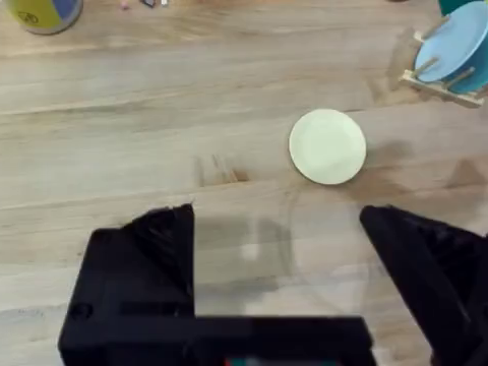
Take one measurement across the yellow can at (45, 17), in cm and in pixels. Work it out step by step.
True size ≈ 8.9 cm
Edge pixels: (14, 17), (78, 17)
Apparent size = 78 − 14 = 64 px
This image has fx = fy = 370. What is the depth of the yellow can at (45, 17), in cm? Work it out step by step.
Distance = focal length × true size ÷ apparent size = 370 × 8.9 ÷ 64 = 51.5 cm
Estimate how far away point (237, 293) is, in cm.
51.8
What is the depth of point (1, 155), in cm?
53.4
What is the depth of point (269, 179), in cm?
54.5
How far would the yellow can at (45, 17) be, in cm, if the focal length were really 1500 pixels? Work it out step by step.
Distance = focal length × true size ÷ apparent size = 1500 × 8.9 ÷ 64 = 208.6 cm
